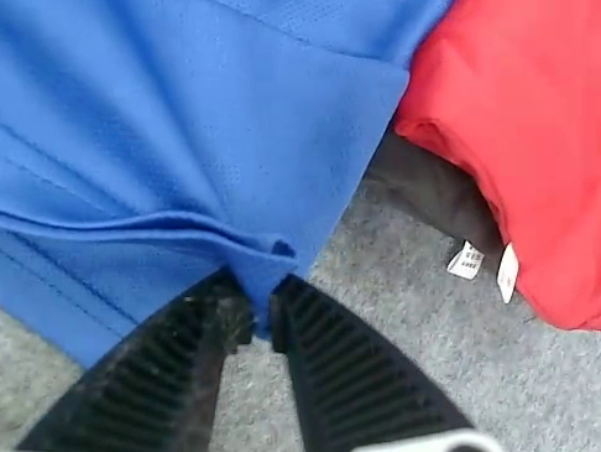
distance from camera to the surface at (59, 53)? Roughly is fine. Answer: 133 mm
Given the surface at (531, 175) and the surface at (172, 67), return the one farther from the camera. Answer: The surface at (531, 175)
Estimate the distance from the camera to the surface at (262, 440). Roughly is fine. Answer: 204 mm
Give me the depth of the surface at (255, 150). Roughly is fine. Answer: 150 mm
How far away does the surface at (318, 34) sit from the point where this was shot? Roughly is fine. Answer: 145 mm
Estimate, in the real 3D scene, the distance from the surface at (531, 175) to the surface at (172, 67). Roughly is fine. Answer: 104 mm
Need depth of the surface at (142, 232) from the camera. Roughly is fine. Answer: 146 mm
